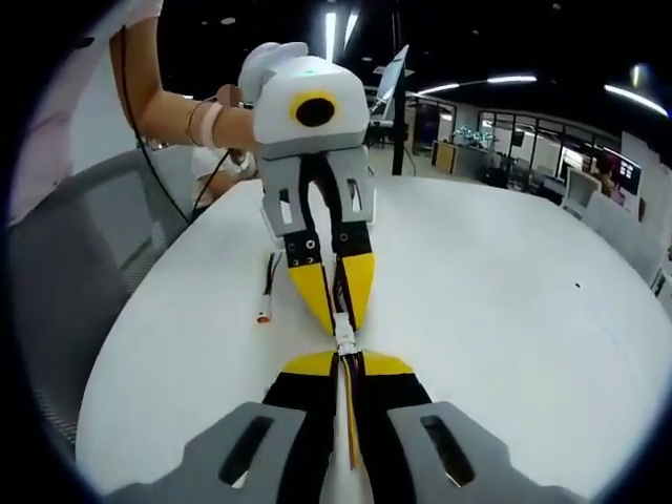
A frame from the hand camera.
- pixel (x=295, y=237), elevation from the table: 6.8 cm
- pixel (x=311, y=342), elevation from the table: 0.0 cm
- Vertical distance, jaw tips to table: 2.0 cm
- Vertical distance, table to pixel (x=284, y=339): 0.0 cm
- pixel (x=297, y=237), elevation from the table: 6.8 cm
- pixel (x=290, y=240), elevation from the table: 6.7 cm
